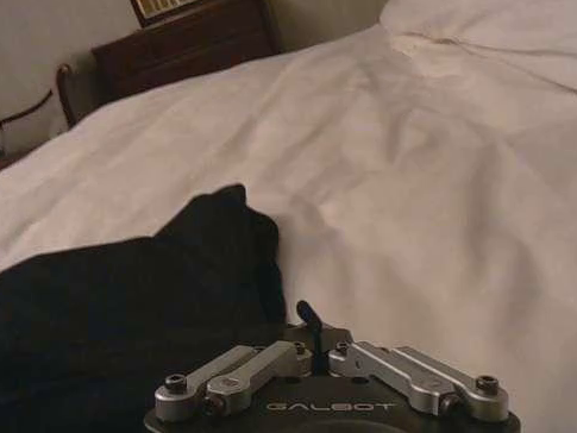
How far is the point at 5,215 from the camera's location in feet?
2.094

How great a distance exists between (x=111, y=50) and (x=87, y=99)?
1.158 feet

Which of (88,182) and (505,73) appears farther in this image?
(88,182)

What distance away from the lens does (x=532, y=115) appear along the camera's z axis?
1.373ft

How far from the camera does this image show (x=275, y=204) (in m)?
0.427

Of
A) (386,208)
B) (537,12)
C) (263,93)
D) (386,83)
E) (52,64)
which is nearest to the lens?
(386,208)

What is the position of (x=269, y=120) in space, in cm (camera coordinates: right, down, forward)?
(-2.6, -13.3, 65.3)

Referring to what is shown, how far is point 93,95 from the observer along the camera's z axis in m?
3.098

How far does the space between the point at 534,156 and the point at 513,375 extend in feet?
0.649

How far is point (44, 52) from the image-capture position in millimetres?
3403

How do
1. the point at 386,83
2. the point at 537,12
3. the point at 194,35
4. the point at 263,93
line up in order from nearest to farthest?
the point at 537,12 < the point at 386,83 < the point at 263,93 < the point at 194,35

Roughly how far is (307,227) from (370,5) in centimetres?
322.9

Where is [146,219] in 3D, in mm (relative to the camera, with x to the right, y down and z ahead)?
(-157, 4, 518)

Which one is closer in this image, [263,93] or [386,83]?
[386,83]

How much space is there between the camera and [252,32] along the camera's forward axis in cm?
286.2

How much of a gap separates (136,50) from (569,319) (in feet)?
10.234

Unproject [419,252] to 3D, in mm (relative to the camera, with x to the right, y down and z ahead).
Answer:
(79, 22, 278)

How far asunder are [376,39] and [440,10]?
42.2 cm

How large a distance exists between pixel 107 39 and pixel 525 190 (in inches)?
141.44

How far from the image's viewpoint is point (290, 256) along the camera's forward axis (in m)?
0.331

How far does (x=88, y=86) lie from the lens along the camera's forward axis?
3.037 m

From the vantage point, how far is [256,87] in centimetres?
100.2

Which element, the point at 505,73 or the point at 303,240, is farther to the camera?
the point at 505,73
